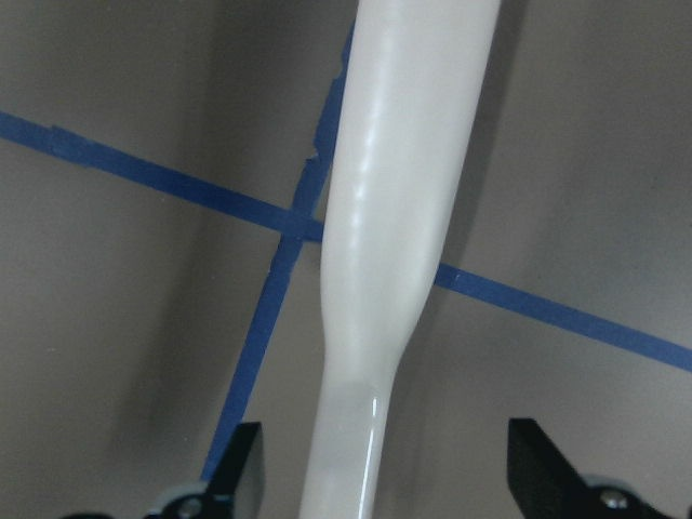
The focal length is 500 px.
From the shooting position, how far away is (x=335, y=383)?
16.1cm

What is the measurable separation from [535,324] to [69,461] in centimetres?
22.0

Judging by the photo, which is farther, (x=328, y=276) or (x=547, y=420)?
(x=547, y=420)

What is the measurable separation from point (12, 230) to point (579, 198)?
0.760 ft

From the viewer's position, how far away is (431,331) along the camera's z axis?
0.713ft

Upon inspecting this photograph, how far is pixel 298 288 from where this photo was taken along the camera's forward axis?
21.1 cm

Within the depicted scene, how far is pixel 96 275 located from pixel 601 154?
21.2 centimetres

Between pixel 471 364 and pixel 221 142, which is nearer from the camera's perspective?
pixel 221 142

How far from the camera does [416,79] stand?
0.14m

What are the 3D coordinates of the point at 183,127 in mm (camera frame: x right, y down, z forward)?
(-66, -50, 194)

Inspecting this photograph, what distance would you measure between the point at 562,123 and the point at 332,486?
15.9cm

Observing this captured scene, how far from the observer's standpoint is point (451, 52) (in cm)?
13.9

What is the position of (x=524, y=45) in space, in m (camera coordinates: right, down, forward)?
(0.065, -0.080, 0.189)

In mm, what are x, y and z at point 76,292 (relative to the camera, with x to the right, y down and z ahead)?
(-116, 15, 210)

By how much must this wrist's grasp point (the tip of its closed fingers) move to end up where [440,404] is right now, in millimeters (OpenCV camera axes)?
(29, 7, 66)

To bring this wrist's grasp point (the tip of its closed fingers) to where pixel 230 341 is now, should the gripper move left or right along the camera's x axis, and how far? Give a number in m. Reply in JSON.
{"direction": "left", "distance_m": 0.063}

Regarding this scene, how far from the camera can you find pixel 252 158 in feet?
0.65

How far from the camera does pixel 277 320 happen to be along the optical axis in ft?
0.70

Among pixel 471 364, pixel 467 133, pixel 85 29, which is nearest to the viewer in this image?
pixel 467 133

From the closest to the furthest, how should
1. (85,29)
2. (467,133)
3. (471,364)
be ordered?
(467,133) < (85,29) < (471,364)

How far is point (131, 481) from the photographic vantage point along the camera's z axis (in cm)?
23.2

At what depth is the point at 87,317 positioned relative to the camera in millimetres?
212

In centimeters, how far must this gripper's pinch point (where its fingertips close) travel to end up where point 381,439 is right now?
0.5

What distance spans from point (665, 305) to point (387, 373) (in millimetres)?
138

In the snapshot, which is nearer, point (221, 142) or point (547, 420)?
point (221, 142)

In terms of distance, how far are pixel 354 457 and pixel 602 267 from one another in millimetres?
132

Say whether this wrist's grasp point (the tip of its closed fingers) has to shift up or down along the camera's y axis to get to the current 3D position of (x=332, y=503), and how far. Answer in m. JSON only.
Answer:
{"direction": "down", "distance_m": 0.021}
